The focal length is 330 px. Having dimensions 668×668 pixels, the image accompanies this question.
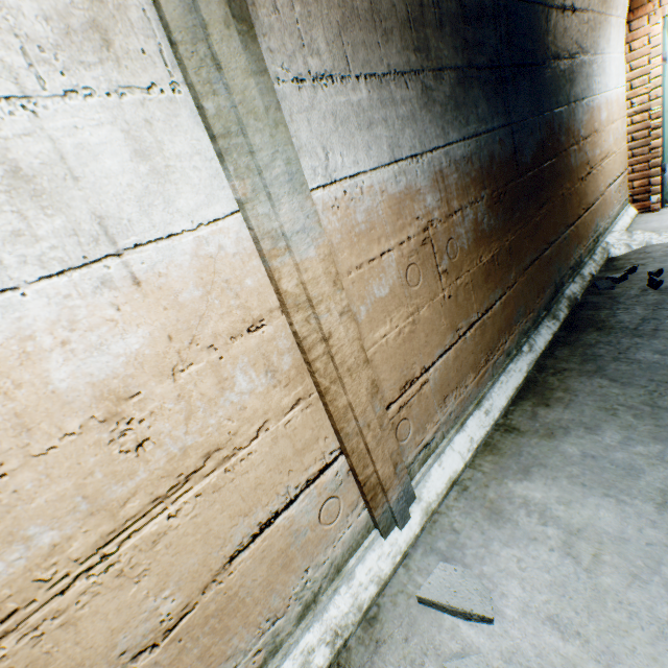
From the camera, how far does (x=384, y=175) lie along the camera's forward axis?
1429 millimetres

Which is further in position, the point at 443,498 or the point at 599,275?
the point at 599,275

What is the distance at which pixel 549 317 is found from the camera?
2.74 metres

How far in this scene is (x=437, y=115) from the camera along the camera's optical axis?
5.41 ft

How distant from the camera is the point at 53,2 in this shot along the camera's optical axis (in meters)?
0.72

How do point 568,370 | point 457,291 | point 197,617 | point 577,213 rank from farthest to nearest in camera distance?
point 577,213
point 568,370
point 457,291
point 197,617

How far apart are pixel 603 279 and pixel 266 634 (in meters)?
3.89

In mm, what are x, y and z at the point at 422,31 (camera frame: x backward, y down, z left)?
(-1528, -1383, -404)

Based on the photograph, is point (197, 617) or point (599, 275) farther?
point (599, 275)

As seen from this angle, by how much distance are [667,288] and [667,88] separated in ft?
10.2

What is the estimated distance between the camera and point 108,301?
82cm

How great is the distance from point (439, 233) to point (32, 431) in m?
1.72

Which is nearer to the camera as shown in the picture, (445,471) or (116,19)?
(116,19)

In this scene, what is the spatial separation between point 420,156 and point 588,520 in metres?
1.77

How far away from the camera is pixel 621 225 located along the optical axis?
416 centimetres

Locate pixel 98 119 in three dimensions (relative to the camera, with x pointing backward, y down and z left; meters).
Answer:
(-0.79, -0.51, 0.55)

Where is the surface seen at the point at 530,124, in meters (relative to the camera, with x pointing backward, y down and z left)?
(-2.37, -1.48, -1.40)

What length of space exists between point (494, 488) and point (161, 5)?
2186 millimetres

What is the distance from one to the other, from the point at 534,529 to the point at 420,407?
0.69m

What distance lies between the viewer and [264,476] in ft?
3.71

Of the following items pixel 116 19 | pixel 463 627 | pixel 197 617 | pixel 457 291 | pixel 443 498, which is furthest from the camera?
pixel 457 291

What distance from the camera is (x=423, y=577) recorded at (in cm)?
143

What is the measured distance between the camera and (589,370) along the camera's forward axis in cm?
221
